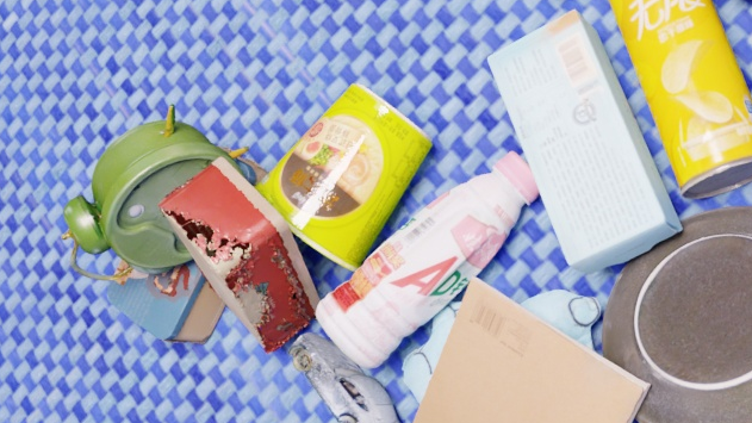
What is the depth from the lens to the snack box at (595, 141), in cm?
77.7
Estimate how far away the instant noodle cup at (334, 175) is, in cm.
86.8
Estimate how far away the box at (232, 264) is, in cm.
85.0
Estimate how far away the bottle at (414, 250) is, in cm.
83.8
